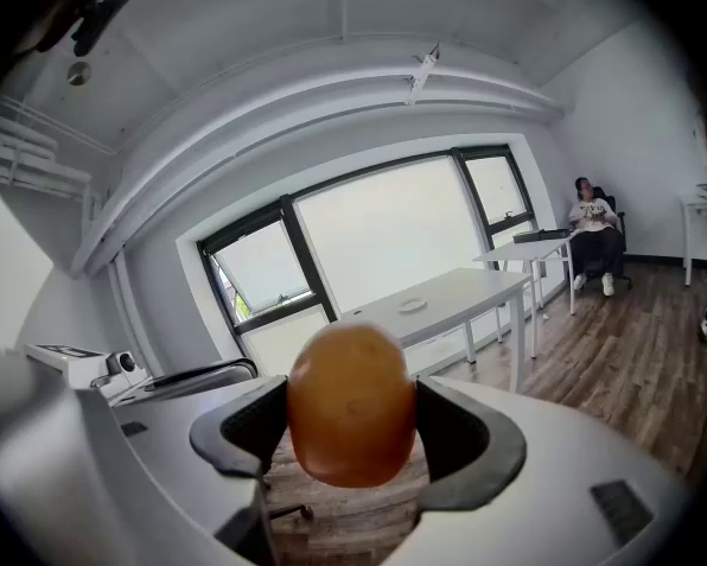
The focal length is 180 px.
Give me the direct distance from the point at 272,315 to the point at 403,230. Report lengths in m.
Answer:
Straight line: 1.23 m.
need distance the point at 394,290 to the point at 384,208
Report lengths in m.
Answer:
About 0.62 m, straight-line.
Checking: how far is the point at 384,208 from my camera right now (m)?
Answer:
Approximately 1.26 m.
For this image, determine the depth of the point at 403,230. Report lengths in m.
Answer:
I'd say 1.29 m.
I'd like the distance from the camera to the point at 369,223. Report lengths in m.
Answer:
Maybe 1.27 m.
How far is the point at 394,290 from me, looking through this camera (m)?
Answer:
Approximately 1.37 m.
